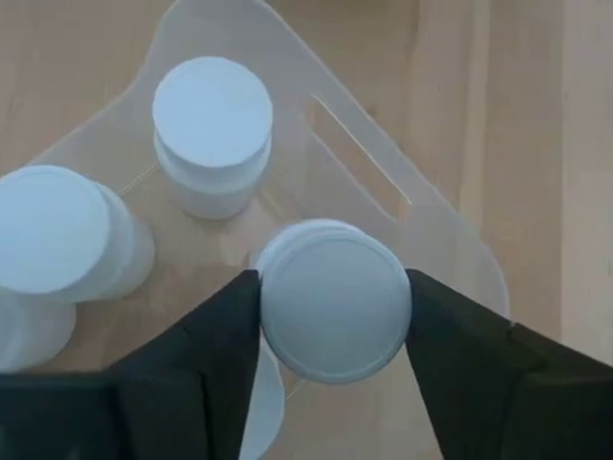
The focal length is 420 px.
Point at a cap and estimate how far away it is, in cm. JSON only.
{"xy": [333, 300], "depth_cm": 9.5}
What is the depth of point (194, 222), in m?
0.189
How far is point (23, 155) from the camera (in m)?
0.181
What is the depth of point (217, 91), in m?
0.123
